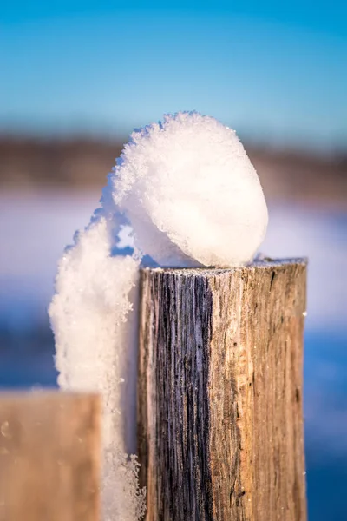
How far off is the second wooden post located at (224, 392) from whoever took this picture? Measure in cm. 53.0 cm
Could you estimate how far the snow cap on post located at (190, 194) is from the camera? Measure in cm. 56.3 cm
Pixel (100, 375): less than 38 cm from camera? (yes/no) no
Estimate the true distance between the second wooden post located at (224, 392) and the snow cap on post located at (190, 194). Measure in cm. 13.4 cm
